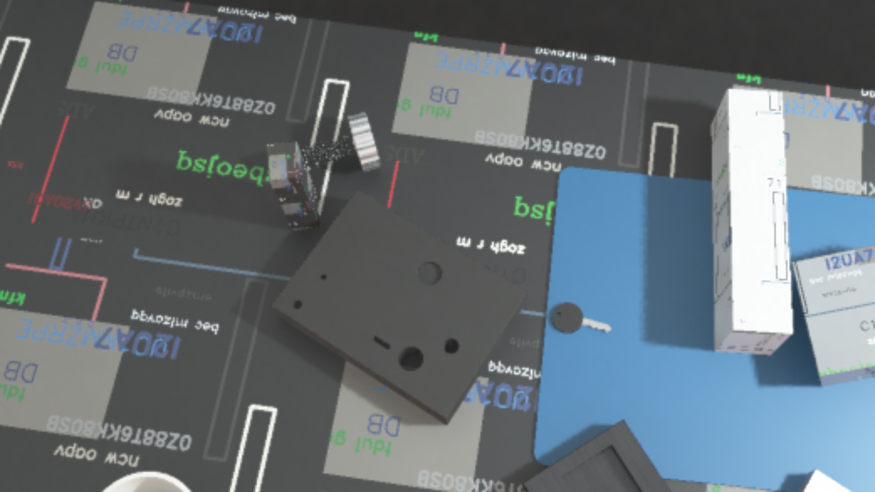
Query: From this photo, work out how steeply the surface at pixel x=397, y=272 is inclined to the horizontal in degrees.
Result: 0 deg
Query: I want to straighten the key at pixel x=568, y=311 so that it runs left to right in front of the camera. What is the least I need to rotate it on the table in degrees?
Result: 0 deg
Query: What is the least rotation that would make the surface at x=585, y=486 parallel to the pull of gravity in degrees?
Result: 90 deg
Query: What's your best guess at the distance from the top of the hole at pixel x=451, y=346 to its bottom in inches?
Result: 1 inch
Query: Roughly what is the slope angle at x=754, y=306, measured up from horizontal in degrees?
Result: 0 deg
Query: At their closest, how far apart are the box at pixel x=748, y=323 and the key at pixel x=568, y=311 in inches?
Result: 3 inches
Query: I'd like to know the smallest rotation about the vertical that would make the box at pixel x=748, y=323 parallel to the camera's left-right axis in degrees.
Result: 85 deg
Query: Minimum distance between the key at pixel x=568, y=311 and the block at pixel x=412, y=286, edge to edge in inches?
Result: 1 inch
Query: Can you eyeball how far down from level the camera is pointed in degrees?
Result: 70 deg
